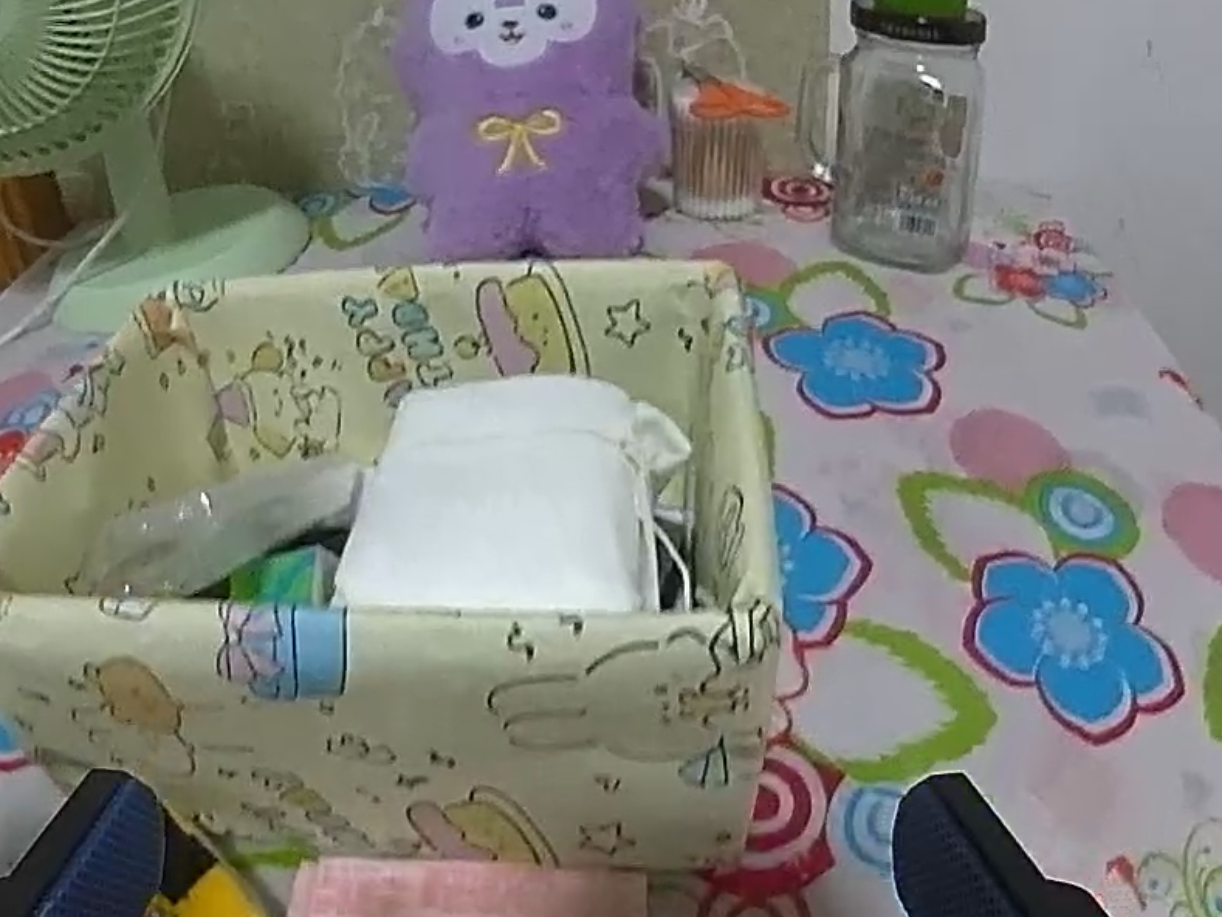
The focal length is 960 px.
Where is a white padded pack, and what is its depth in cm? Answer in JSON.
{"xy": [511, 494], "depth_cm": 21.7}
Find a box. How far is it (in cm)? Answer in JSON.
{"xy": [339, 731], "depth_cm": 19.8}
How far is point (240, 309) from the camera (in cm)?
30.5
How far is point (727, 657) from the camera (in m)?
0.174
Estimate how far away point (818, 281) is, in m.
0.472
